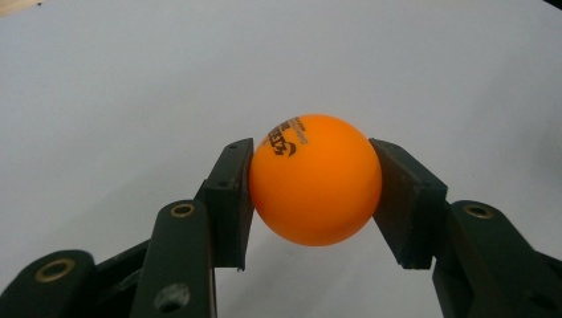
Depth to the orange ball at (316,179), please.
A. 5.2 in
B. 3.1 in
=> B. 3.1 in
How far does the spot at pixel (398,178) lie from the point of view of this shot?
A. 4.7 in
B. 6.6 in
C. 3.3 in
=> C. 3.3 in
Depth of the spot at pixel (96,44) from the viewer?
A. 14.5 in
B. 7.9 in
=> B. 7.9 in
closer to camera: the spot at pixel (296,61) or the spot at pixel (391,178)?
A. the spot at pixel (391,178)
B. the spot at pixel (296,61)
=> A. the spot at pixel (391,178)
Given 4.5 in, is the spot at pixel (391,273) nearer the camera than that?
A. No
B. Yes
=> A. No
From this vantage point, how far off is the spot at pixel (400,304)?
A. 11.2 in
B. 6.0 in
C. 21.0 in
D. 39.4 in
=> B. 6.0 in
